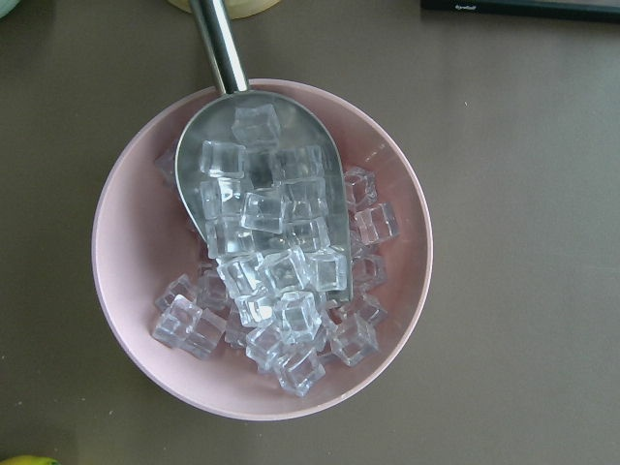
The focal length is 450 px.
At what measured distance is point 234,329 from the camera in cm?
30.0

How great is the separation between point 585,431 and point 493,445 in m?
0.075

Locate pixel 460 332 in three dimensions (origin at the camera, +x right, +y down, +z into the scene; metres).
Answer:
(0.119, 0.081, 0.357)

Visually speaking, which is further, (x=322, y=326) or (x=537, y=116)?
(x=537, y=116)

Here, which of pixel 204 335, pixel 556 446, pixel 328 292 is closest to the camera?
pixel 328 292

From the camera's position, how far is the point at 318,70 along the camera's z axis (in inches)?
14.16

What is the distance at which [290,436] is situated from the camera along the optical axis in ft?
1.176

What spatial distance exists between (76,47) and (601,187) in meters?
0.437

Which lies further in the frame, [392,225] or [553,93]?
[553,93]

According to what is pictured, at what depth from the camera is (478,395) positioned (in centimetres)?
35.7

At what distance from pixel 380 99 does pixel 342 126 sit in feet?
0.315

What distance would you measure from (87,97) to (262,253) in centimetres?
21.3

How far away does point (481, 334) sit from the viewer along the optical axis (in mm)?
357

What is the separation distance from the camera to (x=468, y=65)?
0.358 meters

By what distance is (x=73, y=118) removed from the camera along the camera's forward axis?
361mm

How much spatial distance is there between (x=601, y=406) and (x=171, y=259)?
355mm

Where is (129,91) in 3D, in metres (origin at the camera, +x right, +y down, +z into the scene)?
(-0.146, -0.112, 0.361)

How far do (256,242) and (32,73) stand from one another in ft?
0.826

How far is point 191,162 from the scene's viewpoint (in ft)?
0.869

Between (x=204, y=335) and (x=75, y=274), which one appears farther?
(x=75, y=274)

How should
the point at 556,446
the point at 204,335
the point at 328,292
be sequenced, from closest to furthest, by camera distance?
1. the point at 328,292
2. the point at 204,335
3. the point at 556,446

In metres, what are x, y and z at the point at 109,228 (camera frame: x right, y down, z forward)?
(-0.122, -0.002, 0.271)

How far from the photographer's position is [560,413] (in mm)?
357
